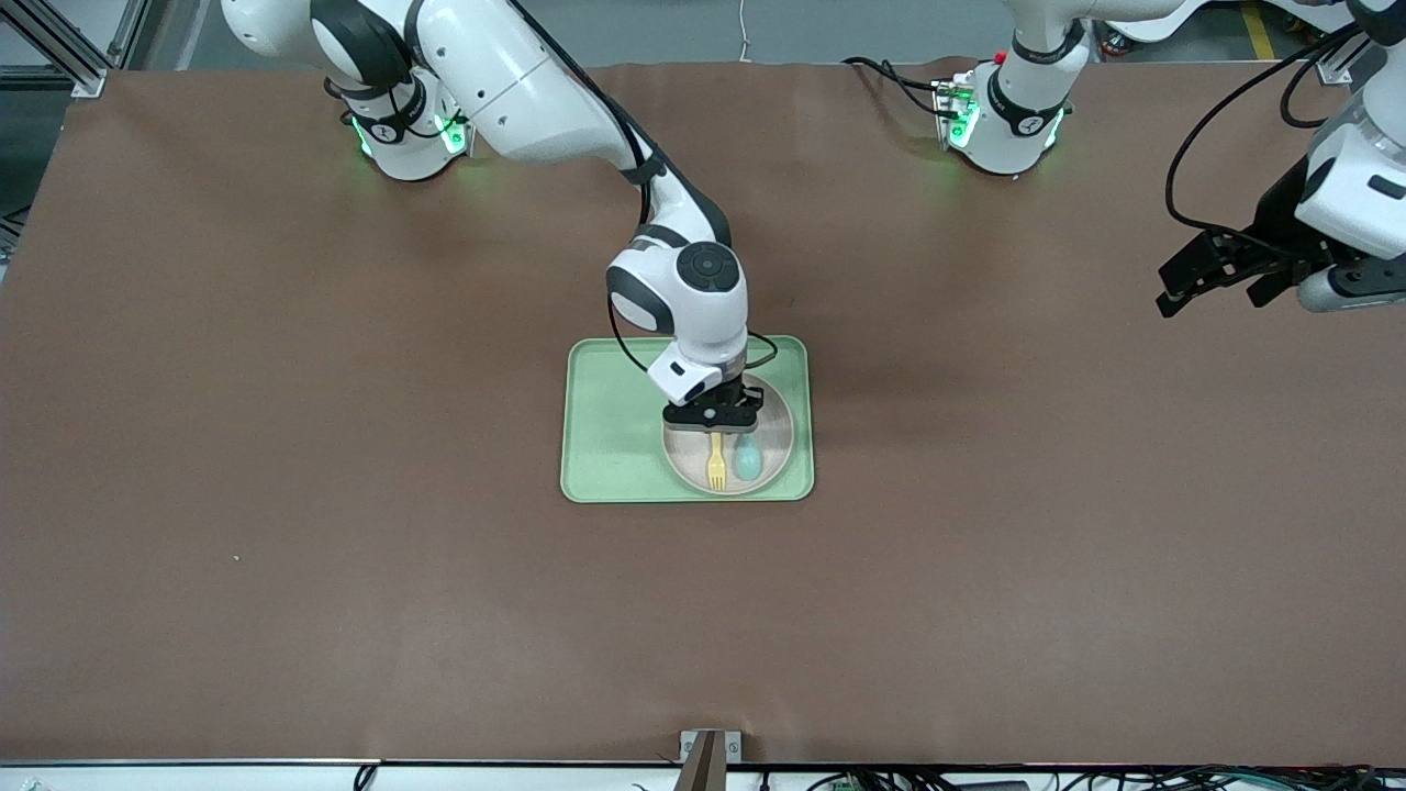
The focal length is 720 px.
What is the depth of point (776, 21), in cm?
249.8
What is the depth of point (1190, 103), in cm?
133.8
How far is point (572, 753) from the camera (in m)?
0.973
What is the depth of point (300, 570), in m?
1.062
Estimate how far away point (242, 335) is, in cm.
120.3
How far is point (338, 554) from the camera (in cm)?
107.1
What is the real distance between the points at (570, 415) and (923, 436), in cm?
54.9
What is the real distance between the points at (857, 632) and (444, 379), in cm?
74.4
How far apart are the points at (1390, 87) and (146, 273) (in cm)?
159.4
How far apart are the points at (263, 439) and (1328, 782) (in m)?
1.567
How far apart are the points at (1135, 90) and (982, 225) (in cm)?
43.2
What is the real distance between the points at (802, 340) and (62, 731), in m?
1.185
